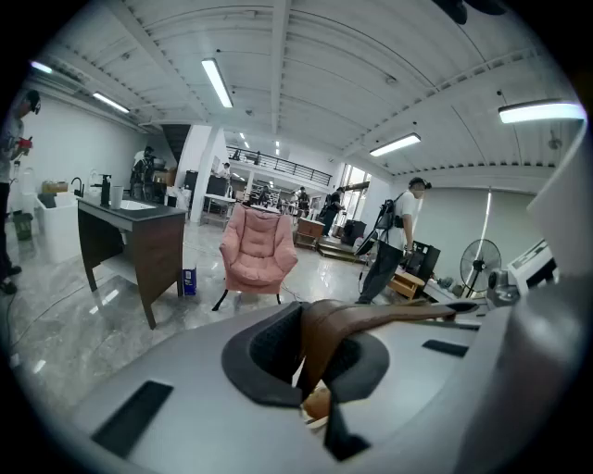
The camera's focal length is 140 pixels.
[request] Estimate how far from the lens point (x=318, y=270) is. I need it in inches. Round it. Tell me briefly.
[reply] The estimated depth of point (x=318, y=270) from the camera is 96 inches.
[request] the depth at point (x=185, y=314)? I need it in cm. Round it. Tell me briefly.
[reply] The distance from the camera to point (x=185, y=314) is 82 centimetres.
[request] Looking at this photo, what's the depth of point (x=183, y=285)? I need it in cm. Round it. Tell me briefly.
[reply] From the viewpoint of this photo, point (x=183, y=285) is 97 centimetres away.
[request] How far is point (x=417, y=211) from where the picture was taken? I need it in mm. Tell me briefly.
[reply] In this image, the depth of point (x=417, y=211) is roughly 2929 millimetres.
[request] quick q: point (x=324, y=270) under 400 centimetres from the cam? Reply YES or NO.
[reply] YES
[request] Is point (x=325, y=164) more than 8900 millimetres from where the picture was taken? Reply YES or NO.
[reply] NO
